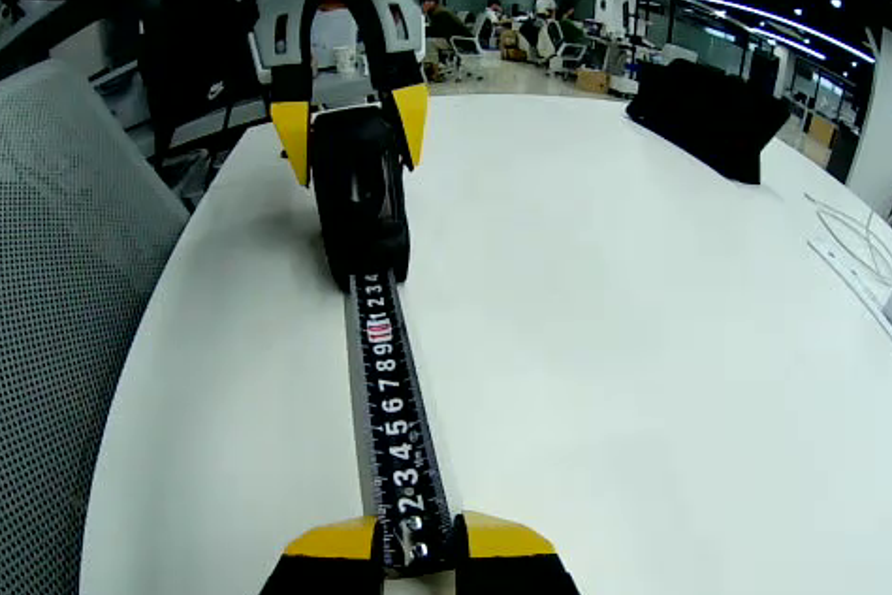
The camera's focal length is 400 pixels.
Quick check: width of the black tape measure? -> The width across the black tape measure works out to 2.6 cm.
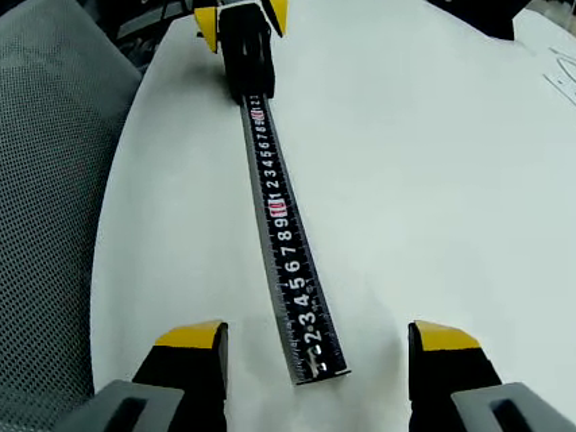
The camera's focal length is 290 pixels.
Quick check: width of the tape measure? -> The width across the tape measure works out to 2.6 cm.
